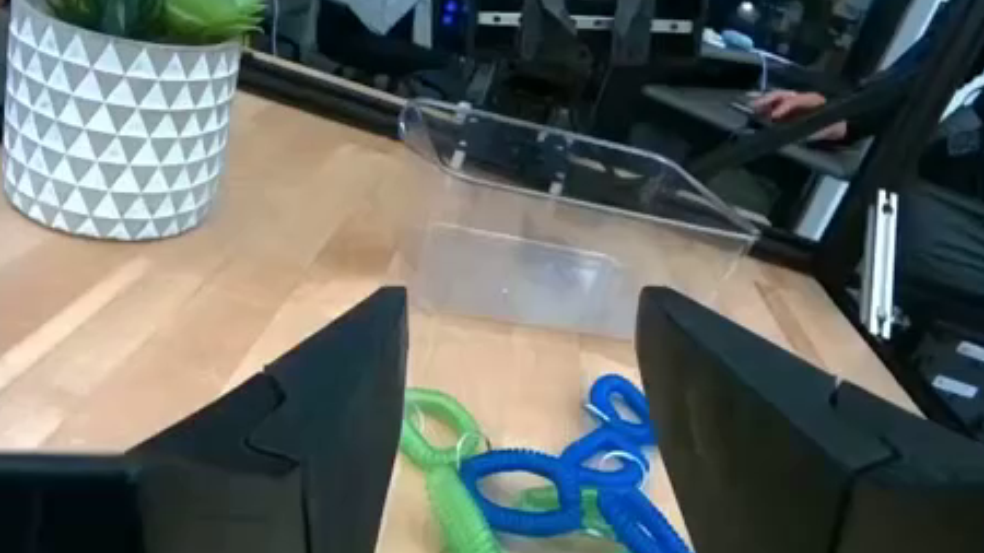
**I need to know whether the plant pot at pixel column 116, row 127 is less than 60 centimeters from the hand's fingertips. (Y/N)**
Y

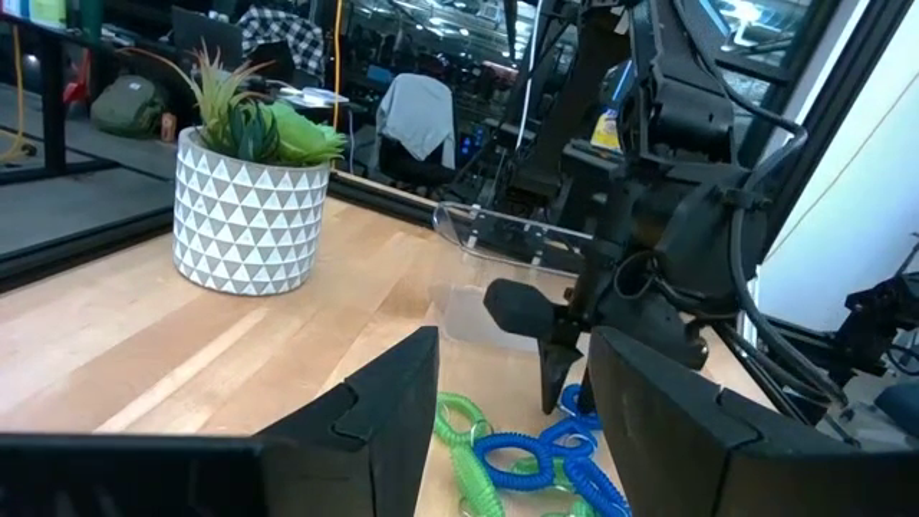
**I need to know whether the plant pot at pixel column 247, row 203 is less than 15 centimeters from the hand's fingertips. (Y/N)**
N

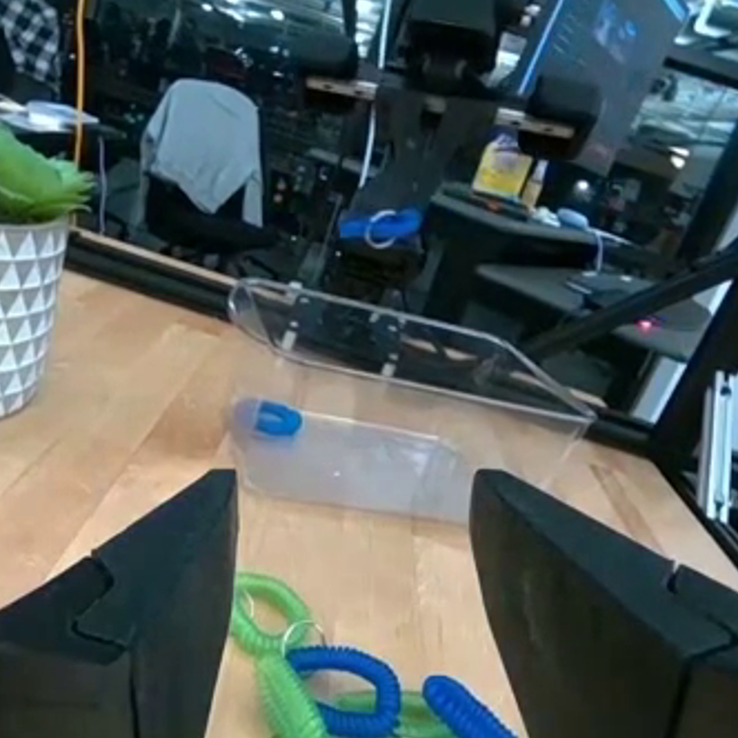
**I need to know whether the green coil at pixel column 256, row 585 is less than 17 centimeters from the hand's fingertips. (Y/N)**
N

